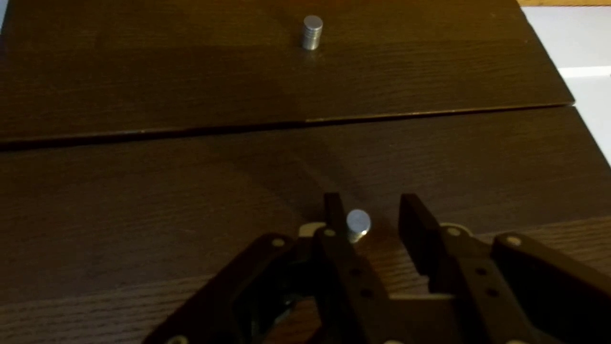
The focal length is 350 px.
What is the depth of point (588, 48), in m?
0.869
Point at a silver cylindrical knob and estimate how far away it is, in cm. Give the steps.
Location: (357, 219)
Opposite edges: (357, 209), (360, 238)
Size in pixels = √((360 - 357)² + (238 - 209)²) = 29 px
True size ≈ 1.3 cm
Distance from the camera = focal length × true size / size in pixels = 350 × 1.3 / 29 = 15.7 cm
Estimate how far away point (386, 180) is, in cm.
18.3
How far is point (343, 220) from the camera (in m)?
0.139
